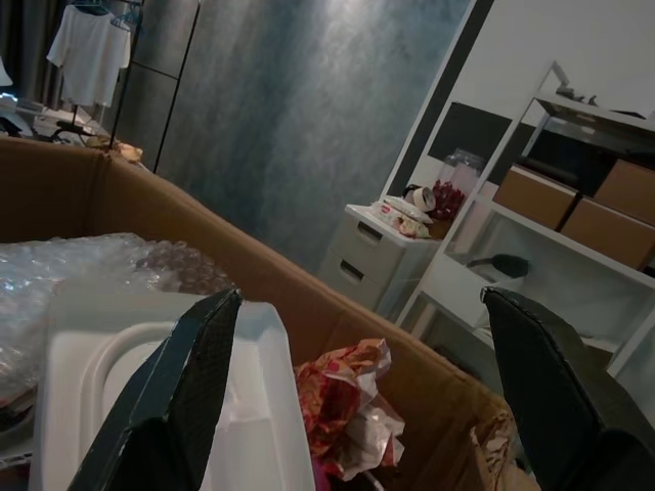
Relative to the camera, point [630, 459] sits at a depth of 2.6 in.
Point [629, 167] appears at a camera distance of 39.2 in.
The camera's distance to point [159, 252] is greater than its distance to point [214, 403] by 12.2 in.
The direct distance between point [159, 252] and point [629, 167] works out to 43.0 in.
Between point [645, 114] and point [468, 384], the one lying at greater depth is point [645, 114].
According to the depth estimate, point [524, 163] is 46.3 in from the camera.
